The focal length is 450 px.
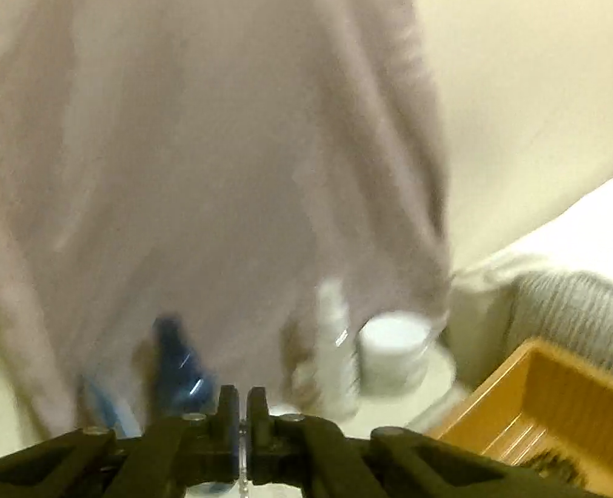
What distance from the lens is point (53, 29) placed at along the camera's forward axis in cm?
20.6

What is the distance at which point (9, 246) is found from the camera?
0.22 meters

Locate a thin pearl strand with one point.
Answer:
[244,494]

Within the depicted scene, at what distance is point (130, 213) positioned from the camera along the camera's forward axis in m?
0.26

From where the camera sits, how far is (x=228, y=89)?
28.5 centimetres

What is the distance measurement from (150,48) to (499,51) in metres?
0.54

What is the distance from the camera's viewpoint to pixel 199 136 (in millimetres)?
281

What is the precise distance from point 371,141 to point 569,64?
710 mm

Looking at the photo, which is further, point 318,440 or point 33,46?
point 33,46

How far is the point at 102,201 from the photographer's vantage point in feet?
0.82

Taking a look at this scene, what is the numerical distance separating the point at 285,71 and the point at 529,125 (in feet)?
1.76

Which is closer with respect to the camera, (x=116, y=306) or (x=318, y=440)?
(x=318, y=440)

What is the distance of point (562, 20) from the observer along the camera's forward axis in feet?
2.41

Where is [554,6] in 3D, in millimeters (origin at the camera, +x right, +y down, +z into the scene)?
(506, -484, 704)

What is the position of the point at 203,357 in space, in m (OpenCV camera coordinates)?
(-0.075, 0.079, 0.317)

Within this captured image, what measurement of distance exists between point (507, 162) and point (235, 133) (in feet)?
1.62

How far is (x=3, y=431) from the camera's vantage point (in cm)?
23.4

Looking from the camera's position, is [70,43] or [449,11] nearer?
[70,43]
